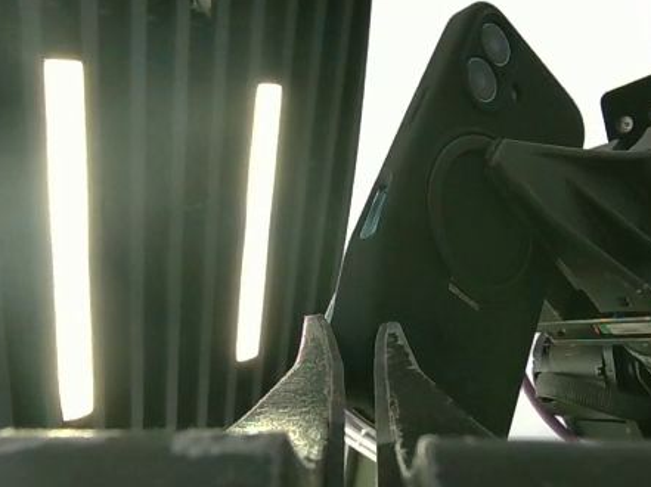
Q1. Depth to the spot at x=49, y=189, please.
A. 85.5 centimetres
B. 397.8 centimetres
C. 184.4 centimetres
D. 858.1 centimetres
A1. C. 184.4 centimetres

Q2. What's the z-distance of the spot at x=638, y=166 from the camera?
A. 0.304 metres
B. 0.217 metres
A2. B. 0.217 metres

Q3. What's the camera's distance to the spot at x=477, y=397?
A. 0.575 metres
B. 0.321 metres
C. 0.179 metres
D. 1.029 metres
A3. C. 0.179 metres

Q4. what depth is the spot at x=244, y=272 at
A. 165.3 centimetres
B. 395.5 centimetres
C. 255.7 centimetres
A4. C. 255.7 centimetres

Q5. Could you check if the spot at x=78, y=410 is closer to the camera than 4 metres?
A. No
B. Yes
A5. B. Yes

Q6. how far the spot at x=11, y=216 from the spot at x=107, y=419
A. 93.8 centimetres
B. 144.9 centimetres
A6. A. 93.8 centimetres

